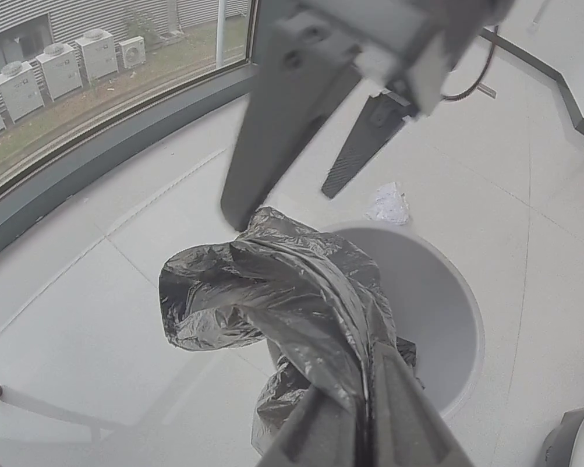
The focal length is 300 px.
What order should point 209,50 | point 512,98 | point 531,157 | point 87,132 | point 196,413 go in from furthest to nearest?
point 512,98 > point 531,157 > point 209,50 > point 87,132 > point 196,413

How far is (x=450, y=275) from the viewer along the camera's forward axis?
1.006 ft

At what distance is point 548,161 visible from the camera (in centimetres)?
95.0

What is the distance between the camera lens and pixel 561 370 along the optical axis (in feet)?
1.527

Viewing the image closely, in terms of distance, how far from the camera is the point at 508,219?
0.714 metres

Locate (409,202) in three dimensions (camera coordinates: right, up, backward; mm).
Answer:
(285, 74, -702)

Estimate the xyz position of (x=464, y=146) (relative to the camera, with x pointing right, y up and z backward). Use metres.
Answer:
(0.580, 0.291, -0.889)

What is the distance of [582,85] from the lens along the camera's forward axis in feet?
4.431

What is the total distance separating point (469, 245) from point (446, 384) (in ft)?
1.583

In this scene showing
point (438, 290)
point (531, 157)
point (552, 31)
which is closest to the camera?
point (438, 290)

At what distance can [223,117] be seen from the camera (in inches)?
30.87

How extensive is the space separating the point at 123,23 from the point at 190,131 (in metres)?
0.298

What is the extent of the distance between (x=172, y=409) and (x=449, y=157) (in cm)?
92.9

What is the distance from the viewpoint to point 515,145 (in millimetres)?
963

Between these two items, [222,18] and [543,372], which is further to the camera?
[222,18]

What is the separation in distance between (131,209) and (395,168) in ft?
2.088

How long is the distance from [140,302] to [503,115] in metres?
1.511

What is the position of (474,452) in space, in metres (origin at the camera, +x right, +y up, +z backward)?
(0.281, -0.380, -0.392)

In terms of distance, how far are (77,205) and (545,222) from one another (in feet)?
4.013

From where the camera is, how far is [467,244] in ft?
2.124

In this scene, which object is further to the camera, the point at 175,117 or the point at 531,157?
the point at 531,157

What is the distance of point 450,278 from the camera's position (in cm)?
30.7

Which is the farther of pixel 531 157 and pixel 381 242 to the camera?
pixel 531 157
